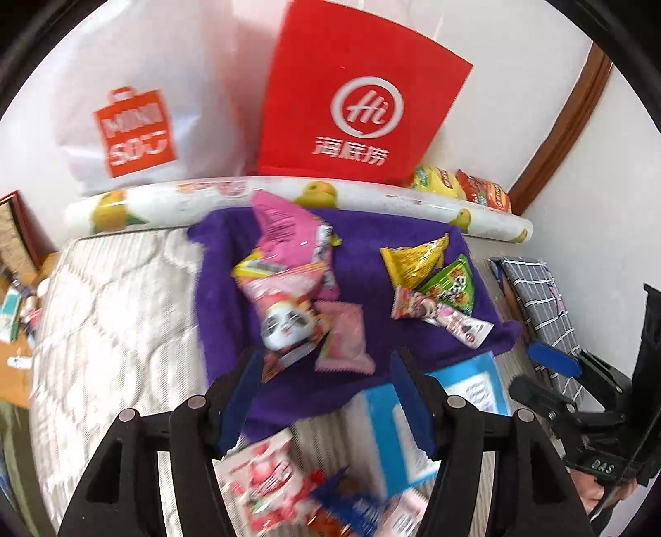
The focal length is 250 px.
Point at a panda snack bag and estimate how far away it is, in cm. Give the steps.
Position in the image: (292, 329)
Edges: (281, 271), (303, 356)
Size in pixels = √((303 − 281)² + (356 − 271)²) = 88 px
Real size ≈ 7.1 cm
Depth = focal length × real size / size in pixels = 250 × 7.1 / 88 = 20.2 cm
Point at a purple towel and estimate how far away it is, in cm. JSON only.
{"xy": [301, 392], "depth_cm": 18.0}
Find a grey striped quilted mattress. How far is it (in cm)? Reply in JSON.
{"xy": [118, 334], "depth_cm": 18.3}
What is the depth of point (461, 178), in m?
0.477
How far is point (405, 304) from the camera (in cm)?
27.3
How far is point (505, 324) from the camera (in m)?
0.272
